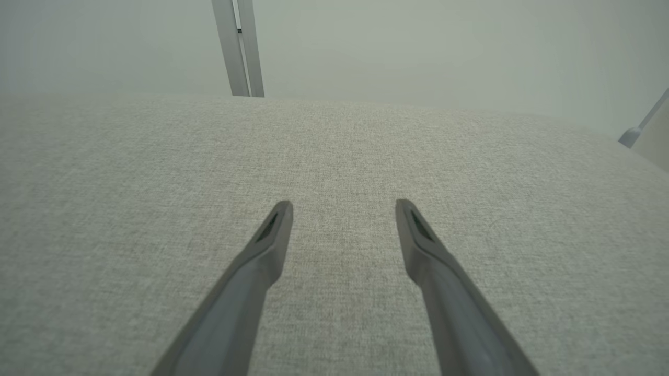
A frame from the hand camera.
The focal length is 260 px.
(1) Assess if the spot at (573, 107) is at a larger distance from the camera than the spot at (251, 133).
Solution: yes
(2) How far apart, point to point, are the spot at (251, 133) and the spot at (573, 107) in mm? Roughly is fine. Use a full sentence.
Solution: A straight line from the spot at (251, 133) to the spot at (573, 107) would be 735mm long.
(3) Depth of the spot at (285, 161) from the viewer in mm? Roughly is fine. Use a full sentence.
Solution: The camera depth at the spot at (285, 161) is 189mm.
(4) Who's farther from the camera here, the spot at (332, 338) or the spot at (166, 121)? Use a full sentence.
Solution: Of the spot at (332, 338) and the spot at (166, 121), the one farther from the camera is the spot at (166, 121).
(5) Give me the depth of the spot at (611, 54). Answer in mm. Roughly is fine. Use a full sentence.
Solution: The spot at (611, 54) sits 502mm from the camera.
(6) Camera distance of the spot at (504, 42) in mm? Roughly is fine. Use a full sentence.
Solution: Measured from the camera, the spot at (504, 42) is 505mm away.
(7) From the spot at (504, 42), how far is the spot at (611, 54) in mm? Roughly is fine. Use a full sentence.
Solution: Taking depth into account, the spot at (504, 42) and the spot at (611, 54) are 238mm apart.
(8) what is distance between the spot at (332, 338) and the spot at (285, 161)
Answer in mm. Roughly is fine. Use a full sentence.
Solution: Between the spot at (332, 338) and the spot at (285, 161), the distance is 123mm.
